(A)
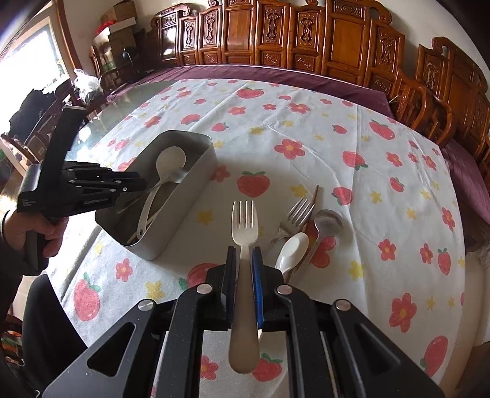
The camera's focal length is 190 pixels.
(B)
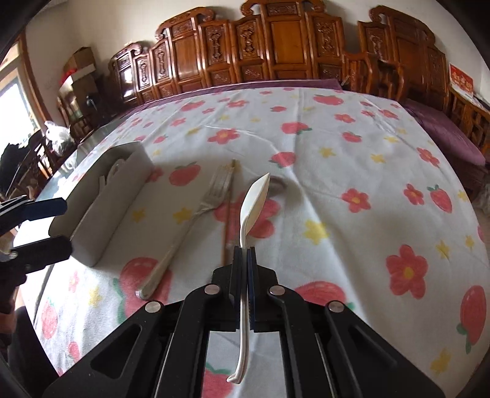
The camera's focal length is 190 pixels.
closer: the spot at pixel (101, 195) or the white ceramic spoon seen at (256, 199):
the white ceramic spoon seen at (256, 199)
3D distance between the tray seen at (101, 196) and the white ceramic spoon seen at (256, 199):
7.7 in
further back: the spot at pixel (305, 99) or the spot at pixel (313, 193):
the spot at pixel (305, 99)
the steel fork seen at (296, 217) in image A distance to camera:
9.9 in
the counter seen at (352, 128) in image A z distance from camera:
14.1 in
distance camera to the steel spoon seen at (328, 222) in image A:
9.5 in
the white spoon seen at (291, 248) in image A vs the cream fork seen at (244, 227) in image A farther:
the white spoon
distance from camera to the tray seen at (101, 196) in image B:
7.5 in
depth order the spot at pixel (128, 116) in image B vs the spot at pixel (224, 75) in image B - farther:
the spot at pixel (224, 75) in image B
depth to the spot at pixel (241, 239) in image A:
5.7 in
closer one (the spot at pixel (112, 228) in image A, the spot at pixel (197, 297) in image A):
the spot at pixel (197, 297) in image A
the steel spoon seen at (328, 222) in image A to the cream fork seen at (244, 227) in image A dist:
5.6 in
